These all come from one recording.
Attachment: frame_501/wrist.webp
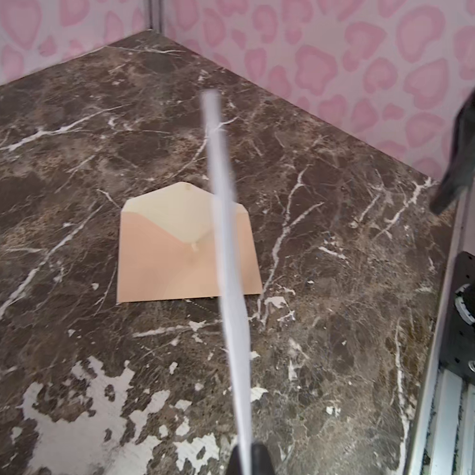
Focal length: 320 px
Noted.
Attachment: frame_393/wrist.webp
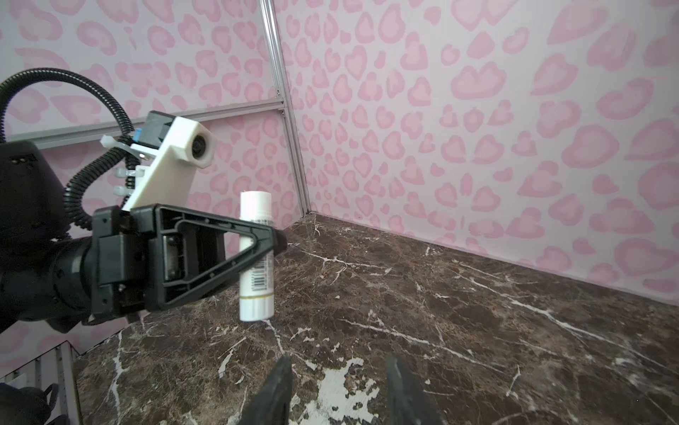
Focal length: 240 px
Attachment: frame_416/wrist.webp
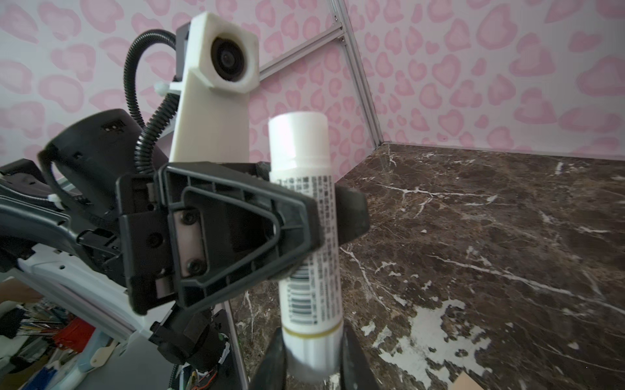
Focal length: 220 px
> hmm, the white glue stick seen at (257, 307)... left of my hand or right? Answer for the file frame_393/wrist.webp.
left
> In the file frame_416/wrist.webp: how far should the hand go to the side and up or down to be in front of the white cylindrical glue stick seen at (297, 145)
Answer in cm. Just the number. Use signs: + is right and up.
+0, +7
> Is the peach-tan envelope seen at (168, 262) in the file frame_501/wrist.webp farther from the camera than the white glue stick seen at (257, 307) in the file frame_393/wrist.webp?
Yes.
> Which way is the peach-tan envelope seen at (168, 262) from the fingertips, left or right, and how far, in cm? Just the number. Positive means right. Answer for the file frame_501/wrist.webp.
-9
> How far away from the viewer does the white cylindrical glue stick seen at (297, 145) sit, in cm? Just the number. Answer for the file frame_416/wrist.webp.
8
